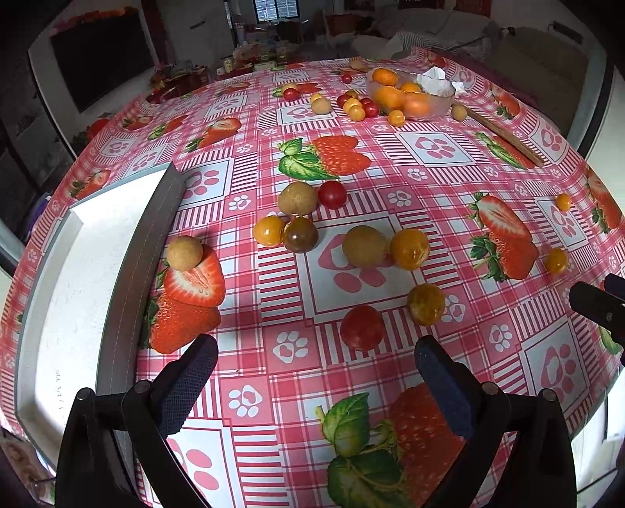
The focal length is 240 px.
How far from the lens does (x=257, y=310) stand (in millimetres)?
141

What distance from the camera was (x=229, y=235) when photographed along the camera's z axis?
0.174 meters

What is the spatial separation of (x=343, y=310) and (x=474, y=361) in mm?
86

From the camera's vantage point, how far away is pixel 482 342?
0.378ft

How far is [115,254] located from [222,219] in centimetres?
12.0

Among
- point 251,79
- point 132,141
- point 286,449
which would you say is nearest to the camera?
point 286,449

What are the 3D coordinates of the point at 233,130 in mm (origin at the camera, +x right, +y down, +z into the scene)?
(-109, -184, 273)

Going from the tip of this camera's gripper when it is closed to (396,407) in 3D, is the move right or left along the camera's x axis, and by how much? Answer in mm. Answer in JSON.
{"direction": "right", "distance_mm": 42}

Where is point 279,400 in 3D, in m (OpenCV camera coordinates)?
(-0.019, 0.070, 0.113)

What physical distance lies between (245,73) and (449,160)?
167.2cm

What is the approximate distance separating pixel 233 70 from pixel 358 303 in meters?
1.951

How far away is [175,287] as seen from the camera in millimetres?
154

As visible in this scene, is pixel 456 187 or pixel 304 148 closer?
pixel 456 187

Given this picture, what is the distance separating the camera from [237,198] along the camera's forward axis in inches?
7.66

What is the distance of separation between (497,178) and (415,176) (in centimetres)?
10.4

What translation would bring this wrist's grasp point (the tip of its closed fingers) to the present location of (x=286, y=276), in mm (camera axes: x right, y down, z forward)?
(-18, -29, 21)

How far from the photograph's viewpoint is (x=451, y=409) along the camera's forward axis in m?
0.064

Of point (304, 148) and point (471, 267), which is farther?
point (304, 148)

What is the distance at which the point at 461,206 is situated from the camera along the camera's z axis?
0.171 meters

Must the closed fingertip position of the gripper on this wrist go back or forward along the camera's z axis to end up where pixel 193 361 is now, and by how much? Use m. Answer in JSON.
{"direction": "back", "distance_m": 0.049}

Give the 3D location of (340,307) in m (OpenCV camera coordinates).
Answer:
(0.015, 0.023, 0.137)

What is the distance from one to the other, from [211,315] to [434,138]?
0.935 feet

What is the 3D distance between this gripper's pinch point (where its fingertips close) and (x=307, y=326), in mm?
5

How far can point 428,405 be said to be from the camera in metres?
0.103

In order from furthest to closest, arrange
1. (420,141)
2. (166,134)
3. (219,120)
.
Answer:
(166,134)
(219,120)
(420,141)

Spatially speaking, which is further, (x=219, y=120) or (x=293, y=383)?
(x=219, y=120)

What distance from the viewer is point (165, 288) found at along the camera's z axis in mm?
154
